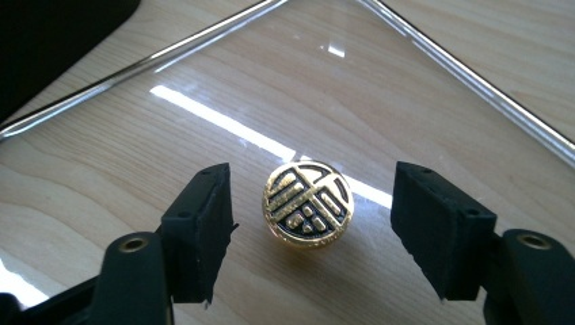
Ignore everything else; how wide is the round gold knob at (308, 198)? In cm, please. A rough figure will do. 3 centimetres
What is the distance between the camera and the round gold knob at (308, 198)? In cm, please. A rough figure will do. 11 centimetres
